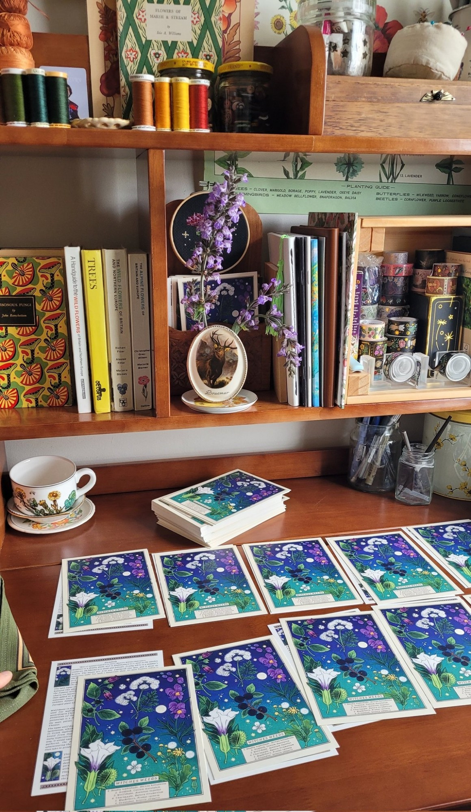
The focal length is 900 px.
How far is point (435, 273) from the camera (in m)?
1.143
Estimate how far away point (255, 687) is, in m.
0.872
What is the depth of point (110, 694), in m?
0.862
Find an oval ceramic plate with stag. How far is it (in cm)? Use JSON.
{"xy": [217, 363], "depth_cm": 108.1}
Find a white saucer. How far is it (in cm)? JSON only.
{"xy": [53, 521], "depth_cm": 110.1}
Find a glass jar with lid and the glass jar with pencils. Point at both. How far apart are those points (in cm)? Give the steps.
Glass jar with lid: at (243, 96), depth ≈ 101.6 cm
Glass jar with pencils: at (374, 454), depth ≈ 121.6 cm
Offset across the image ≈ 45.0 cm
Depth offset = 121.6 - 101.6 = 20.0 cm
Total distance = √(offset across the image² + depth offset²) = √(45.0² + 20.0²) = 49.2 cm
